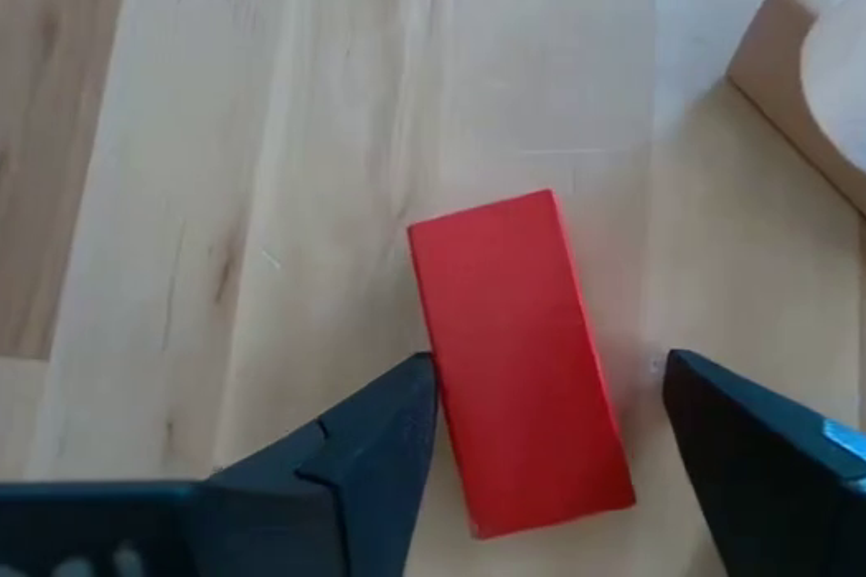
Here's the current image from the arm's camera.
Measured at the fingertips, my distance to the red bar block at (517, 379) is 0.6 in.
